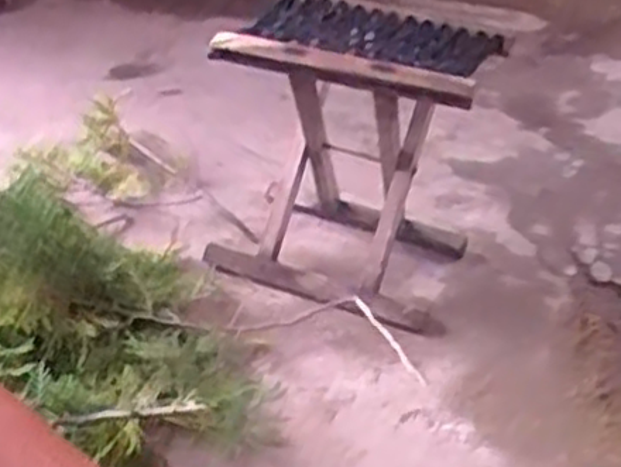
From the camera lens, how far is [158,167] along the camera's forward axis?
1.39 meters

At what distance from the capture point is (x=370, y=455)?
96.6 cm

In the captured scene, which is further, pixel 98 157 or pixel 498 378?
pixel 98 157

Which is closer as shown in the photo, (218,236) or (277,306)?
(277,306)

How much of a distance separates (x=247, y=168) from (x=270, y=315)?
40.9 cm

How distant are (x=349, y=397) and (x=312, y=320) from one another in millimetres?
144

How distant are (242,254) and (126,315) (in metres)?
0.28

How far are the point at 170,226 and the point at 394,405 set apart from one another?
0.42m

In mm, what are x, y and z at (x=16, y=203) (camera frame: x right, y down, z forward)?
(-310, -31, 974)

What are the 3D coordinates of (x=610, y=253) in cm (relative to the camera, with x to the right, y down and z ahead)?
(46.2, 3.0, 140.5)

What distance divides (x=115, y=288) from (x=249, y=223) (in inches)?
15.26

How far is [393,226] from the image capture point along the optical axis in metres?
1.20

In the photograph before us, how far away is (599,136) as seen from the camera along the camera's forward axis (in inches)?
75.15

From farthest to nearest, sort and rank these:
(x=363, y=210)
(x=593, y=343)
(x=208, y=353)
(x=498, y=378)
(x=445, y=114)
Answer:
(x=445, y=114)
(x=363, y=210)
(x=593, y=343)
(x=498, y=378)
(x=208, y=353)

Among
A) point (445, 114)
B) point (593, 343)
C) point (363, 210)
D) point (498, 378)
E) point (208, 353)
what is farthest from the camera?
point (445, 114)

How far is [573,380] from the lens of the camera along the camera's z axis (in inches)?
45.00

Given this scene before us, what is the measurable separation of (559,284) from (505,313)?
13.5 cm

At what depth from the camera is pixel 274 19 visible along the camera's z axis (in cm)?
126.1

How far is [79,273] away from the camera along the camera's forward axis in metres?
1.02

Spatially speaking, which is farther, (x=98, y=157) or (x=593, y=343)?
(x=98, y=157)

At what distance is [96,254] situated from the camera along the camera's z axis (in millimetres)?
1068

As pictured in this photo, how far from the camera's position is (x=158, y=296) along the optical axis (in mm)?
1052

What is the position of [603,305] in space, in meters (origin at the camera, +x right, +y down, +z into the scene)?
(0.415, 0.102, 1.290)
